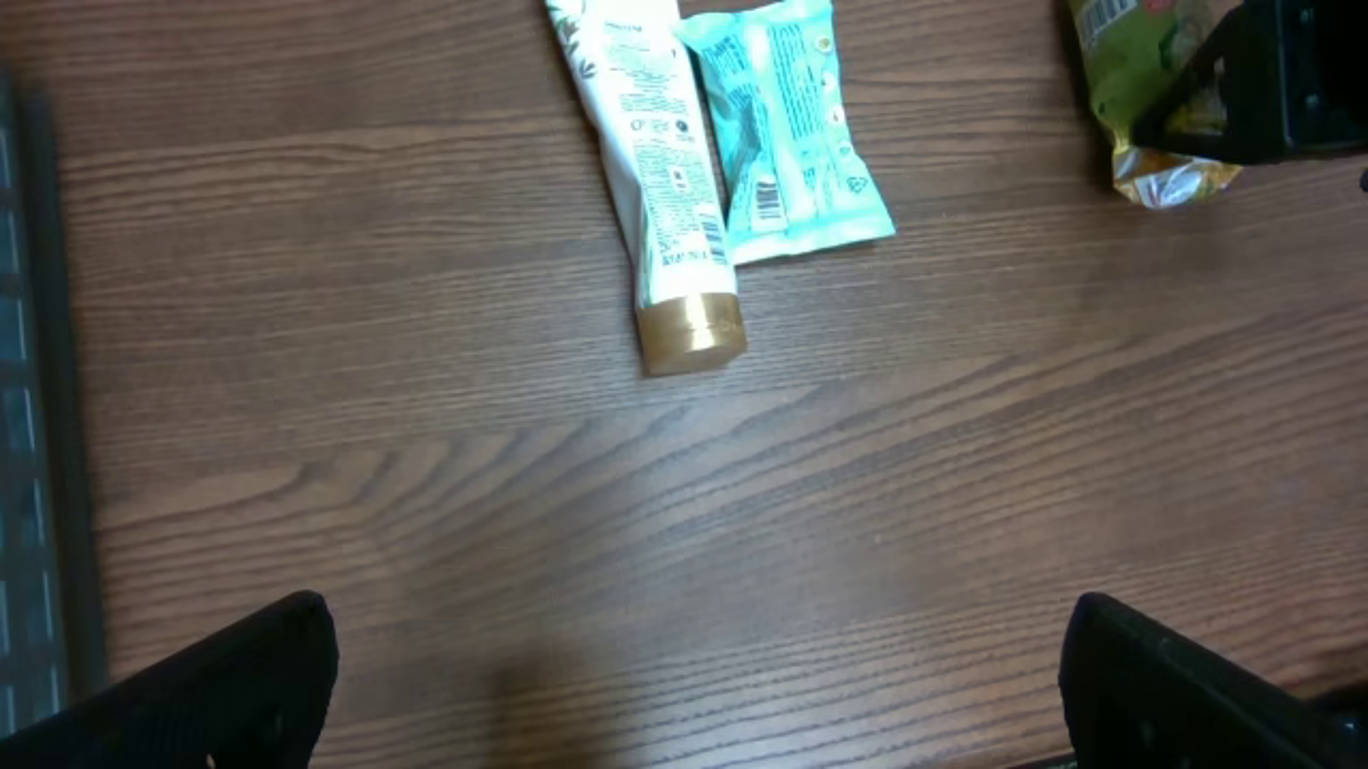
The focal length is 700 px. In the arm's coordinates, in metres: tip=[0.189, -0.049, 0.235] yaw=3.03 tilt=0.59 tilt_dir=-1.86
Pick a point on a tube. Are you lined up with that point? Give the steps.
Tube: at (614, 33)
Going straight down, the gripper lands at: (623, 514)
Gap right in the picture ≈ -0.012 m
Gap up in the picture ≈ 0.230 m
Picture right, in the arm's axes = (cos(yaw), sin(yaw)) = (cos(3.03), sin(3.03)) = (-0.994, 0.111)
Picture up, in the arm's axes = (-sin(yaw), cos(yaw)) = (-0.111, -0.994)
Move = gap right × picture right + gap up × picture up = -0.012 × (-0.994, 0.111) + 0.230 × (-0.111, -0.994) = (-0.014, -0.230) m
Goal = tip + move = (0.189, -0.049) + (-0.014, -0.230) = (0.175, -0.279) m
Distance to move = √((-0.014)² + (-0.230)²) = 0.230 m
Lined up (within 0.02 m)? 0.230 ≥ 0.02, so no
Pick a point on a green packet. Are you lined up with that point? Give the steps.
Green packet: at (1142, 35)
Going straight down, the gripper lands at: (623, 514)
Gap right in the picture ≈ 0.254 m
Gap up in the picture ≈ 0.243 m
Picture right, in the arm's axes = (cos(yaw), sin(yaw)) = (cos(3.03), sin(3.03)) = (-0.994, 0.111)
Picture up, in the arm's axes = (-sin(yaw), cos(yaw)) = (-0.111, -0.994)
Move = gap right × picture right + gap up × picture up = 0.254 × (-0.994, 0.111) + 0.243 × (-0.111, -0.994) = (-0.279, -0.213) m
Goal = tip + move = (0.189, -0.049) + (-0.279, -0.213) = (-0.090, -0.262) m
Distance to move = √((-0.279)² + (-0.213)²) = 0.351 m
Lined up (within 0.02 m)? 0.351 ≥ 0.02, so no
